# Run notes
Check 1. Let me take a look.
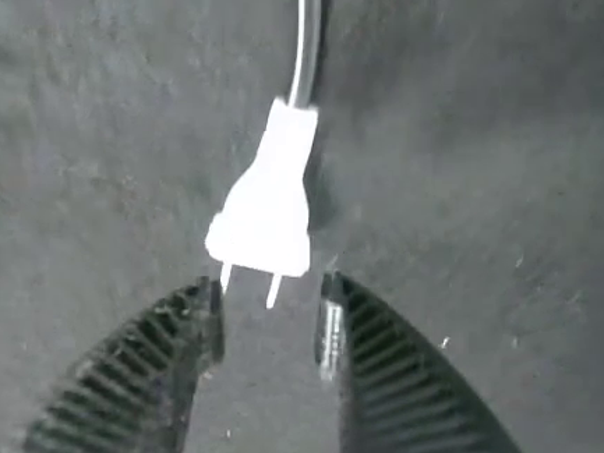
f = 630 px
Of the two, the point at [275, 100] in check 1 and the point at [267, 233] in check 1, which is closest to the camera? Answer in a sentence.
Of the point at [275, 100] in check 1 and the point at [267, 233] in check 1, the one in front from the camera's view is the point at [275, 100] in check 1.
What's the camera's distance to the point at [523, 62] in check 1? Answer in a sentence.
The point at [523, 62] in check 1 sits 12.9cm from the camera.
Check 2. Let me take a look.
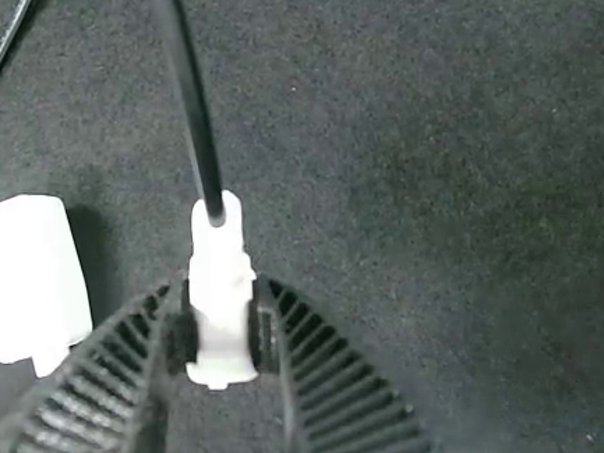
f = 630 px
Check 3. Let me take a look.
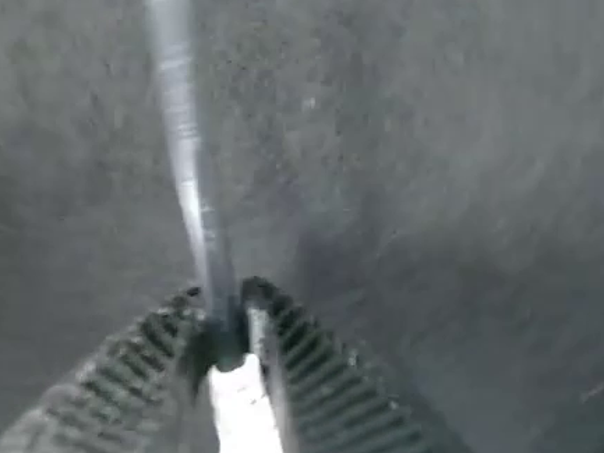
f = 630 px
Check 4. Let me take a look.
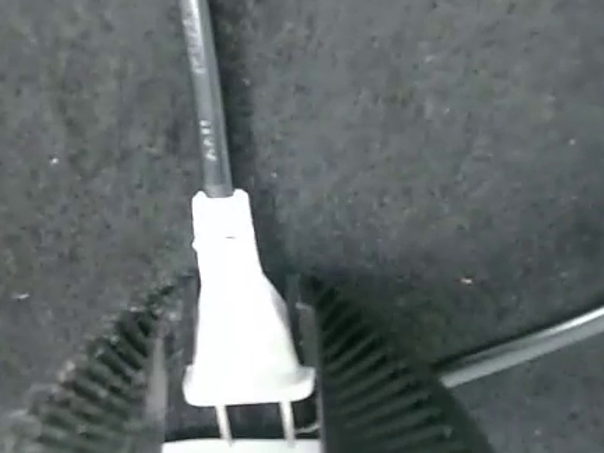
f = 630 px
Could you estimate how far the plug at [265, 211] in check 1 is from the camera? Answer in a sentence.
The picture puts the plug at [265, 211] in check 1 at a depth of 15.1cm.
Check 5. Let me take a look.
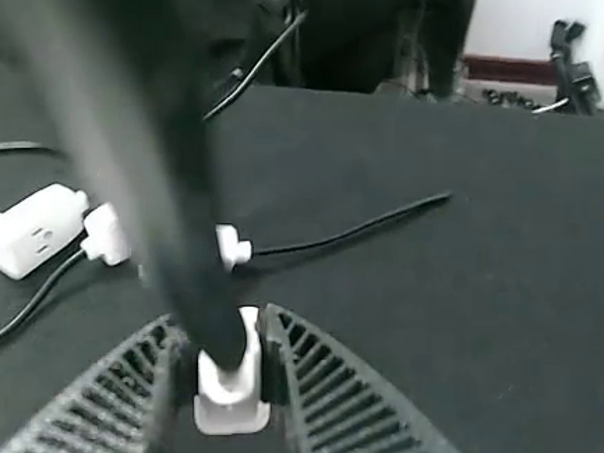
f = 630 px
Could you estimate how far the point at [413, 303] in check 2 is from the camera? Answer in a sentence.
Seen from the camera, the point at [413, 303] in check 2 lies at a depth of 17.8cm.
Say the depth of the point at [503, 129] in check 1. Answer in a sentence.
The camera sees the point at [503, 129] in check 1 at a depth of 13.9cm.
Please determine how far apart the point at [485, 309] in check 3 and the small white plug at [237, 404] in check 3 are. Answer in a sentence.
The actual distance between the point at [485, 309] in check 3 and the small white plug at [237, 404] in check 3 is close to 5.9cm.
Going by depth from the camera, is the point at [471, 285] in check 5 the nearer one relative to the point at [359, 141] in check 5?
Yes
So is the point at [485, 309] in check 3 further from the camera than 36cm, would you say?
No
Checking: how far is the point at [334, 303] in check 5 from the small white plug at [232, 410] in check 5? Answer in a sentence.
From the point at [334, 303] in check 5 to the small white plug at [232, 410] in check 5 it is 19.0cm.
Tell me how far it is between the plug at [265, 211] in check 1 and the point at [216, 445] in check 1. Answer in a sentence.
The estimated distance from the point at [216, 445] in check 1 to the plug at [265, 211] in check 1 is 11.4cm.
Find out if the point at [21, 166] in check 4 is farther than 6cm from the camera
Yes
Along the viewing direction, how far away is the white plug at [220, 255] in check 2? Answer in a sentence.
The camera sees the white plug at [220, 255] in check 2 at a depth of 12.2cm.
